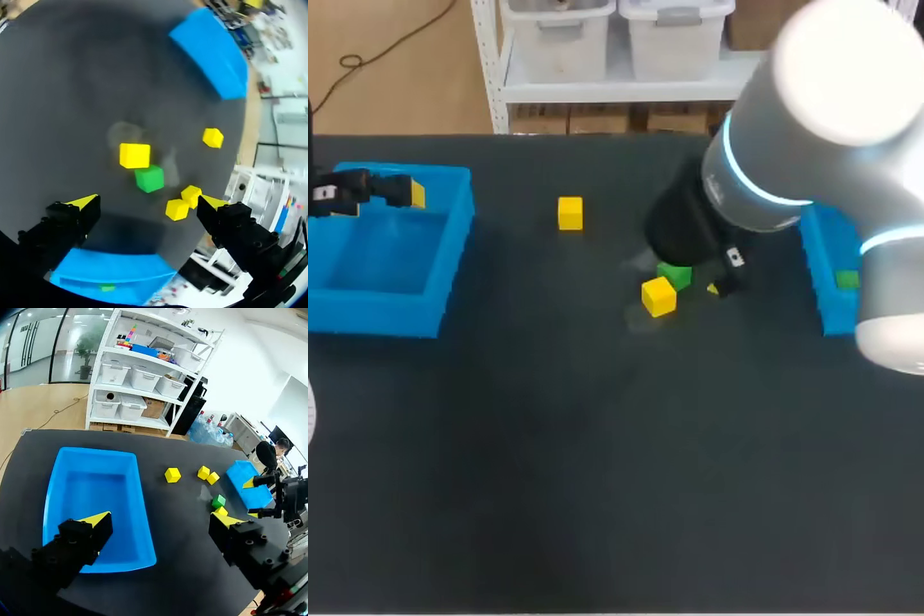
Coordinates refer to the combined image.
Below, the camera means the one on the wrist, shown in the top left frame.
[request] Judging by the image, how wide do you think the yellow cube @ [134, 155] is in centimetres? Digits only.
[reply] 3.9
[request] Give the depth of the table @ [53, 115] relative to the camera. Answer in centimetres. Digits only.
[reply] 13.0
